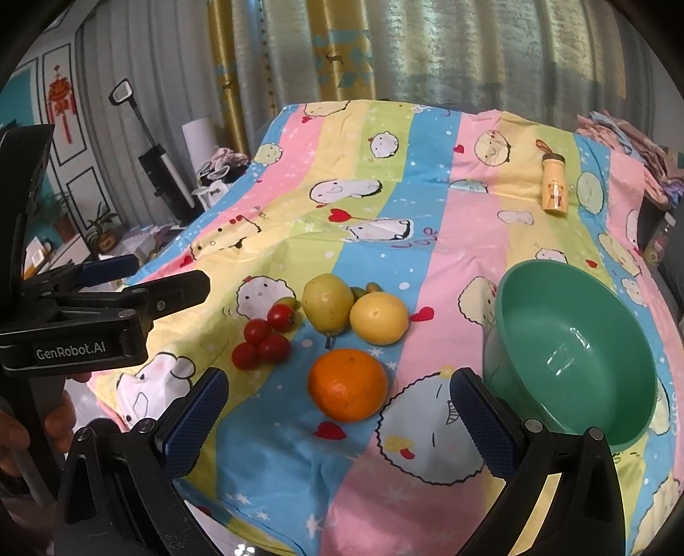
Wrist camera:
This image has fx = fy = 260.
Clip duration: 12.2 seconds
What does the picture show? Black grippers reach toward fruit, small tomatoes and a green basin on a colorful striped cartoon bedsheet in a bedroom.
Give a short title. Grippers over fruit on a bed
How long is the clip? 12.2 seconds
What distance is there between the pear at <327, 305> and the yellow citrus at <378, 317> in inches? 2.1 inches
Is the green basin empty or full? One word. Empty
